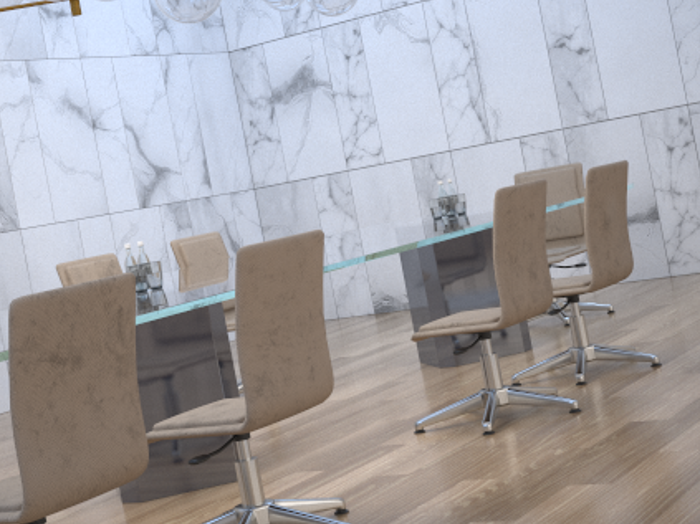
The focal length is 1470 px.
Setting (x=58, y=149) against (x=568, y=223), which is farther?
(x=58, y=149)

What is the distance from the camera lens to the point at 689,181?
36.3 ft

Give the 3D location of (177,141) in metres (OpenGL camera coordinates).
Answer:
(-1.45, 1.02, -12.27)

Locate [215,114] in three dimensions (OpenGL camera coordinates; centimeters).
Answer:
(-118, 129, -1277)

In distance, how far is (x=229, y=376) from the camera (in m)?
6.15

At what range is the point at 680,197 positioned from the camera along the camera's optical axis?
11118mm

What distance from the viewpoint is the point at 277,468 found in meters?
6.25

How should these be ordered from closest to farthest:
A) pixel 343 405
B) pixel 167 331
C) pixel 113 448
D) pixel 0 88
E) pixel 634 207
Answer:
pixel 113 448 → pixel 167 331 → pixel 343 405 → pixel 0 88 → pixel 634 207

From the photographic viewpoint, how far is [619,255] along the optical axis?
7216 mm

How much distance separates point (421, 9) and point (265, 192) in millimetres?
2241

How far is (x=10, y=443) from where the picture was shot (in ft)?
28.1

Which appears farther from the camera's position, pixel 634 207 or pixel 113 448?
pixel 634 207

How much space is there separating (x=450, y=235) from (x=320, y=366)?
66.9 inches

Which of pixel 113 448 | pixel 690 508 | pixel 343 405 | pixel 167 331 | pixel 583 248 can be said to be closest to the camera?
pixel 113 448

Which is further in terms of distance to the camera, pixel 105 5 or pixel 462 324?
pixel 105 5

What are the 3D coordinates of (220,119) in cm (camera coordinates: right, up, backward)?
(-114, 125, -1282)

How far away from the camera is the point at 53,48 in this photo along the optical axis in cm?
1111

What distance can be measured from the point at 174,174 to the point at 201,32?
4.64 ft

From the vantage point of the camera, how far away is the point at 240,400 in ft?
16.6

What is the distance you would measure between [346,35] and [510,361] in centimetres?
492

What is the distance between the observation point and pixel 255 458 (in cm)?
493

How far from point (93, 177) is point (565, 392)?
5491 mm

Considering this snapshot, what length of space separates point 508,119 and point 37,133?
372 cm
